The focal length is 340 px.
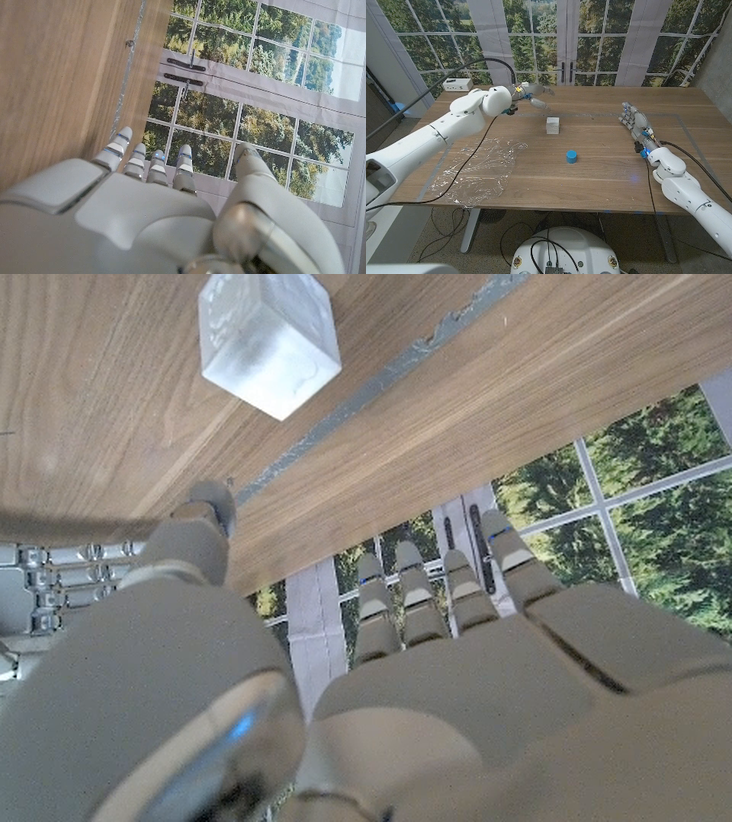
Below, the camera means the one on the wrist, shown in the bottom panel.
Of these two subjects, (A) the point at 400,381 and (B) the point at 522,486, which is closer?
(A) the point at 400,381

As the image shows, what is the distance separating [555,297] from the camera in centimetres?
23.7

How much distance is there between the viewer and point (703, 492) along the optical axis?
335 millimetres

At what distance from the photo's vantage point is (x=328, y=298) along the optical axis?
0.21m

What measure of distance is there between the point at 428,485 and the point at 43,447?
0.39 m

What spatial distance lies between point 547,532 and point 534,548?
2.4cm

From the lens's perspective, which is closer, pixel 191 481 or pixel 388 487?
pixel 191 481

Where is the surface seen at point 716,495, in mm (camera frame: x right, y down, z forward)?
(351, -48, 329)

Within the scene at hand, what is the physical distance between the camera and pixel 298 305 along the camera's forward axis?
0.591 ft

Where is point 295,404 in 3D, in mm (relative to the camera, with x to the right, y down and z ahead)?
(-43, -81, 213)

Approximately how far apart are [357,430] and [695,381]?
0.36 meters

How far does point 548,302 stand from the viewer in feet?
0.78

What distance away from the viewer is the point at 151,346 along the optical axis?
0.736 feet

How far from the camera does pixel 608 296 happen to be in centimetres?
24.1

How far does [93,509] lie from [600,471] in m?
0.58

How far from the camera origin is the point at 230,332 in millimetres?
171

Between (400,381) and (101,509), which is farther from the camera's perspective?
(101,509)

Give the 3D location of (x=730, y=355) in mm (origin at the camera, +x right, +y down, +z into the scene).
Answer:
(351, -170, 319)

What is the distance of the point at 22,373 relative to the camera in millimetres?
229

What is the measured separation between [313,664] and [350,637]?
0.376 feet

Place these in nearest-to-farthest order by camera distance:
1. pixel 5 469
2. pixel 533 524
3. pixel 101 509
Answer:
pixel 5 469
pixel 101 509
pixel 533 524

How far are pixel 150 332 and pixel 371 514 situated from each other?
34.1 centimetres

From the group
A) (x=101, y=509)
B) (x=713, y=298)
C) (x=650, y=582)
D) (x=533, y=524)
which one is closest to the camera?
(x=713, y=298)
